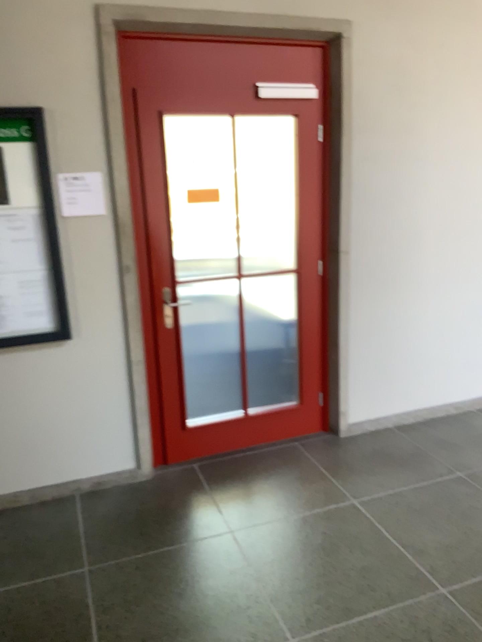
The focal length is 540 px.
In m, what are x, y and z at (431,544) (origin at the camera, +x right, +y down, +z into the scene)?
(0.87, 1.05, 2.45)

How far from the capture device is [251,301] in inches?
126

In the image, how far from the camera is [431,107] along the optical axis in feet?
10.9

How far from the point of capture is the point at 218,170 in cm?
300

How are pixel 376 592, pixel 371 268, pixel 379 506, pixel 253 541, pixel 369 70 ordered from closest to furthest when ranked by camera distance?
pixel 376 592
pixel 253 541
pixel 379 506
pixel 369 70
pixel 371 268

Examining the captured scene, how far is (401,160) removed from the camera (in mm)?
3318

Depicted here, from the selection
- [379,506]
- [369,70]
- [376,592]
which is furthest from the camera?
[369,70]

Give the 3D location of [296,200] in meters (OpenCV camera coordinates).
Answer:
(0.34, -0.68, 3.24)

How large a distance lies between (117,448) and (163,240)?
47.5 inches

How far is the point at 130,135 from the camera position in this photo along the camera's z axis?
9.03 feet

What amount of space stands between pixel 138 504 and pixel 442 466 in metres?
1.72

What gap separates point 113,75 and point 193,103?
16.7 inches

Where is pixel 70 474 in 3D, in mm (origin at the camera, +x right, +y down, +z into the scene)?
(-939, 887, 2992)

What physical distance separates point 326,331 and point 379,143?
1.19 meters

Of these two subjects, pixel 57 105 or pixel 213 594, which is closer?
pixel 213 594

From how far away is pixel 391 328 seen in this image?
3.56 meters

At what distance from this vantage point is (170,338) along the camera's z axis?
310 cm

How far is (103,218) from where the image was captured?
2773mm

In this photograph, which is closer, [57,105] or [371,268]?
[57,105]

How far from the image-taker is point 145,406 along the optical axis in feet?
10.0

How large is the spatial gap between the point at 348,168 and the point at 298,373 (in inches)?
51.8

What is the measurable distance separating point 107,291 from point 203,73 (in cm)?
126

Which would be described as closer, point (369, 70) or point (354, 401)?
point (369, 70)
